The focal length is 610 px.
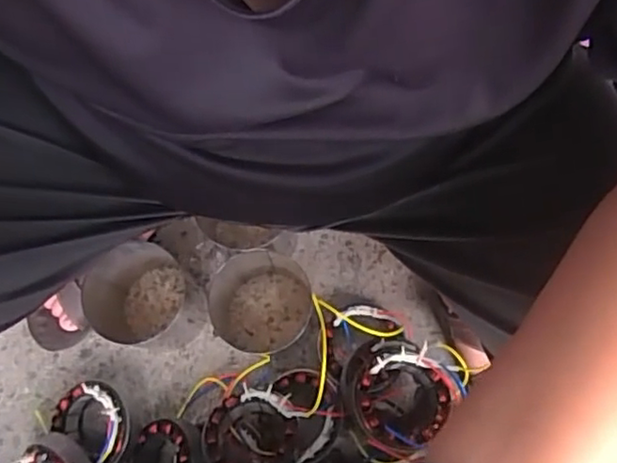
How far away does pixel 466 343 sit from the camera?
0.779 m

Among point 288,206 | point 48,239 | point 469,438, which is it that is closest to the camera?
point 469,438

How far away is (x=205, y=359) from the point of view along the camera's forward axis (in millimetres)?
841

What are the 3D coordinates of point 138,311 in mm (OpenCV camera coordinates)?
(-241, 114, 864)

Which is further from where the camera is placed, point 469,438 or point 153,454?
point 153,454

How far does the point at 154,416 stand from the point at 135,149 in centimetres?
53.0

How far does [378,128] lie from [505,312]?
16.6 centimetres

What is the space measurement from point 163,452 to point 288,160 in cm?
56.7

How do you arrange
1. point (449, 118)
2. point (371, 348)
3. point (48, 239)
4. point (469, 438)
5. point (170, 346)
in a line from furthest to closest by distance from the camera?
point (170, 346) → point (371, 348) → point (48, 239) → point (449, 118) → point (469, 438)

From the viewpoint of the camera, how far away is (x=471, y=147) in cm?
44.0

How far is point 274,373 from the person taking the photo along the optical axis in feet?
2.694

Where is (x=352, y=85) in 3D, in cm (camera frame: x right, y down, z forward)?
(2.4, -8.2, 34.0)

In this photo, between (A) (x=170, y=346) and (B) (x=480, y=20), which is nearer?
(B) (x=480, y=20)

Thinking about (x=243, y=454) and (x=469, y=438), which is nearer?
(x=469, y=438)

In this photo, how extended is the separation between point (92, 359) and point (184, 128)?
601 millimetres

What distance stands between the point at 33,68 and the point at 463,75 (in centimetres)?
24.1

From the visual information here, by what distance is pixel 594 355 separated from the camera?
26.4cm

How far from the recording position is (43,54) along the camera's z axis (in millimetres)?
325

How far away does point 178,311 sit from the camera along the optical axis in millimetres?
862

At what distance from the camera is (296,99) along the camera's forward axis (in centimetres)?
34.3

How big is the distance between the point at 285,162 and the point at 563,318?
0.619 ft

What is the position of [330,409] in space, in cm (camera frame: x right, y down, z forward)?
(2.7, 21.8, 74.3)

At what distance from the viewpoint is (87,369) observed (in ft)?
2.757
